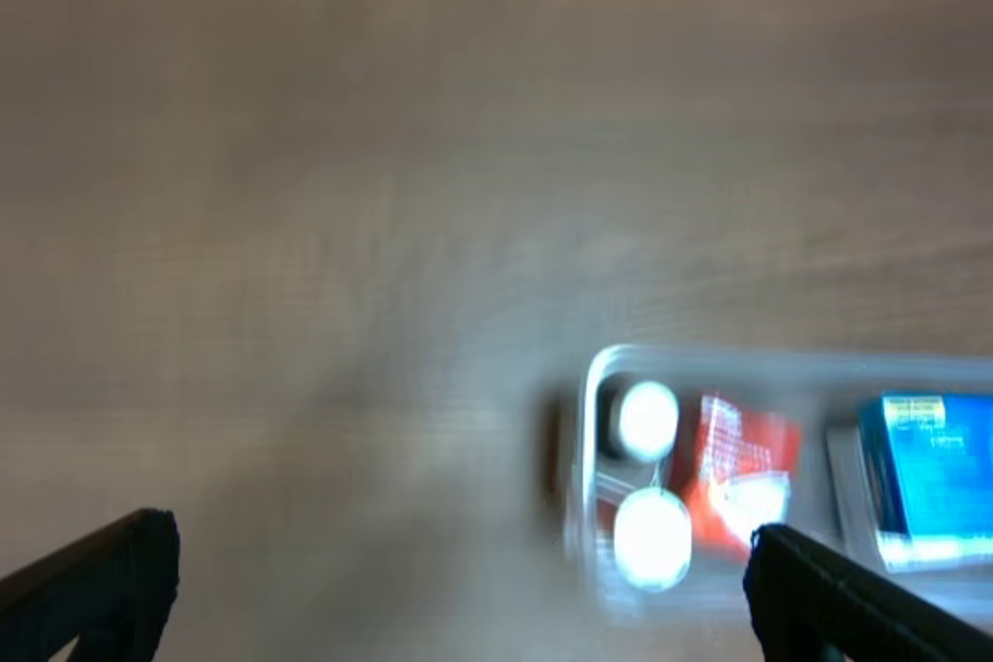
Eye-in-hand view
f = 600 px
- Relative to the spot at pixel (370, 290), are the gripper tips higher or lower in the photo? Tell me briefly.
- The gripper tips are lower in the photo.
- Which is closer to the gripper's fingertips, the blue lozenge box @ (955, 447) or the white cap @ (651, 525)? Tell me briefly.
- Pretty sure it's the white cap.
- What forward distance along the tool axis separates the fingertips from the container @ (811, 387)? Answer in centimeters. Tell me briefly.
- Still 28.9 centimeters.
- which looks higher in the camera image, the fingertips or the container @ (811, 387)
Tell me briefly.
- The container @ (811, 387) is higher in the camera image.
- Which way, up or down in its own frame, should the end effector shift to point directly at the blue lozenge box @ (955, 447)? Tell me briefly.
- It's down.
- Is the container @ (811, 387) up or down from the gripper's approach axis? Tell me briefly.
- Move the gripper down.
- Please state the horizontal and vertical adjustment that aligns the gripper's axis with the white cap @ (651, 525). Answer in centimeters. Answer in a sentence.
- It's 8.4 centimeters right and 11.8 centimeters down in the gripper's frame.
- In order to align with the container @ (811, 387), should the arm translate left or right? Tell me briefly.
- My answer: right.
